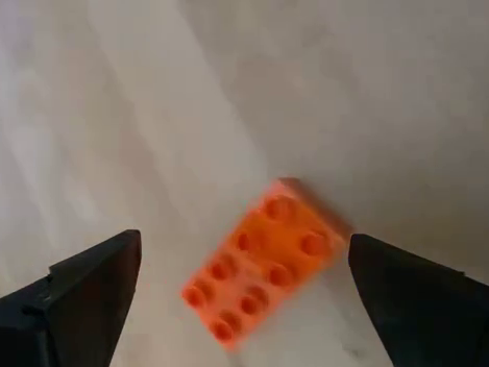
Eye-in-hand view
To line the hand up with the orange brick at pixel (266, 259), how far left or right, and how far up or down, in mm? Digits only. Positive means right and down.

7, 11

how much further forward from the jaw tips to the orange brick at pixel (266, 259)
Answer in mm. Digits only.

13

